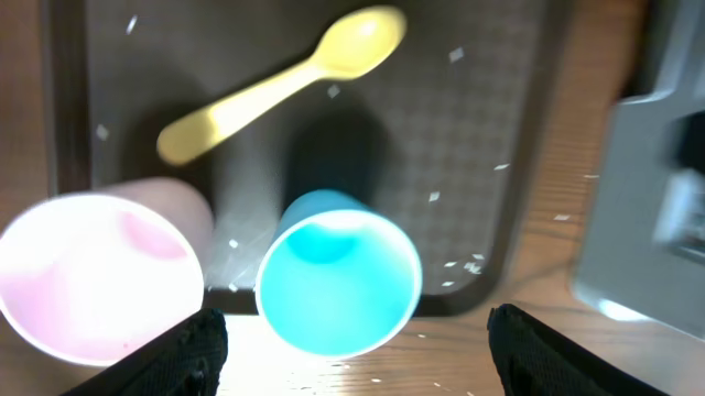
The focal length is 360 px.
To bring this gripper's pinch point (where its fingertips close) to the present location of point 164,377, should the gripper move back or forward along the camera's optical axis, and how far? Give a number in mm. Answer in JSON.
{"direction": "back", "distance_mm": 25}

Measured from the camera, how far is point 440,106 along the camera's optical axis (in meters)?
0.241

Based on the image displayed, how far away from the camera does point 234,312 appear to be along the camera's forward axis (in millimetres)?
248

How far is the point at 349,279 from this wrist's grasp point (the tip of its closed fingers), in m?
0.131

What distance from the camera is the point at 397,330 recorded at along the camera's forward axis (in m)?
0.179

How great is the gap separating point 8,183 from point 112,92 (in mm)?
80

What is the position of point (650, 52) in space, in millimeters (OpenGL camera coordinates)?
(217, 108, -260)

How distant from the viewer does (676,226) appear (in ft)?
0.754

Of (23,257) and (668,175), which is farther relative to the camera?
(668,175)

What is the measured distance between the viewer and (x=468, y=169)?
0.842 feet

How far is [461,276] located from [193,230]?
0.197m

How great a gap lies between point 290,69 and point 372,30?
54mm

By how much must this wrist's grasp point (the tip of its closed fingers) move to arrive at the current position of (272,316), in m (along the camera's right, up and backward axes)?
(-0.038, -0.022, -0.073)

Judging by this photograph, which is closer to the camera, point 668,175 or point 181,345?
point 181,345

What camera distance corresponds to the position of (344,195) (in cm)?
24.2

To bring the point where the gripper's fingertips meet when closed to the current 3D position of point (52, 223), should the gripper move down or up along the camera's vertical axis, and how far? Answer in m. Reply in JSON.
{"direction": "up", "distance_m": 0.023}

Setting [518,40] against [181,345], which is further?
[518,40]

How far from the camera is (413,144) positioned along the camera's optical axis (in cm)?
24.4

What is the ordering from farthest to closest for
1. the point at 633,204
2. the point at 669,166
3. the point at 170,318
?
the point at 633,204
the point at 669,166
the point at 170,318

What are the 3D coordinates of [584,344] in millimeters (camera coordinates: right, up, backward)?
(212, -135, -327)

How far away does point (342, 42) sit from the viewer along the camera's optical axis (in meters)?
0.210

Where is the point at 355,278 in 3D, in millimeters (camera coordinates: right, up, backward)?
(0, -50, -224)

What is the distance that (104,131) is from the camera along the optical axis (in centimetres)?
20.5

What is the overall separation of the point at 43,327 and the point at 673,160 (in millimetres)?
359

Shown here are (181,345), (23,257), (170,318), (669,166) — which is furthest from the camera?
(669,166)

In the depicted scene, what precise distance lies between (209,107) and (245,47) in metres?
0.041

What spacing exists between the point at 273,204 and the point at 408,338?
0.503 feet
